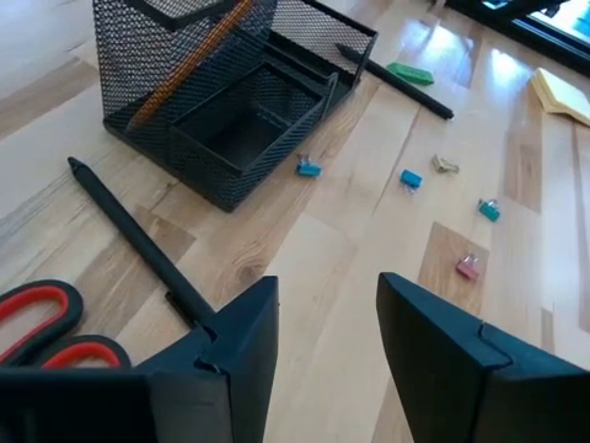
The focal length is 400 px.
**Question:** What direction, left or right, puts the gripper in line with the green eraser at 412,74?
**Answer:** My answer: right.

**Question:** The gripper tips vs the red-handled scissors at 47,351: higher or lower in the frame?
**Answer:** In the frame, the gripper tips appear higher than the red-handled scissors at 47,351.

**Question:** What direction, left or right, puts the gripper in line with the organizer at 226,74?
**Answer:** My answer: left.

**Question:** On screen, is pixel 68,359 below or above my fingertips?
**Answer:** In the picture, pixel 68,359 is below the fingertips.

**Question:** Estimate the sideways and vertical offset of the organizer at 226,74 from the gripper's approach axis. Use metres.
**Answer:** The alignment correction needed for the organizer at 226,74 in the gripper's own frame is 0.055 metres left and 0.059 metres up.

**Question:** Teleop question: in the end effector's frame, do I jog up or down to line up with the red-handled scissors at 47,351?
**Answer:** Move the gripper down.

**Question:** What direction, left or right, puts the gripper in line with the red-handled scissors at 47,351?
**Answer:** My answer: left.

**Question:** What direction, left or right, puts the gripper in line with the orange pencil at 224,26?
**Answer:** My answer: left.

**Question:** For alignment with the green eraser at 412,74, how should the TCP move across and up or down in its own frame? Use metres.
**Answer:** Aligning the claw with the green eraser at 412,74 in the gripper's own frame takes 0.111 metres right and 0.062 metres up.

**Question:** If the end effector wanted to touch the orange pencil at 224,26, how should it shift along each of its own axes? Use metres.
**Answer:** It's 0.050 metres left, 0.085 metres up and 0.154 metres forward.

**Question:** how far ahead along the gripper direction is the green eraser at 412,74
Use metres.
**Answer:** About 0.343 metres along the axis.

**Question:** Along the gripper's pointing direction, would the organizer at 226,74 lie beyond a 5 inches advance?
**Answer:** yes

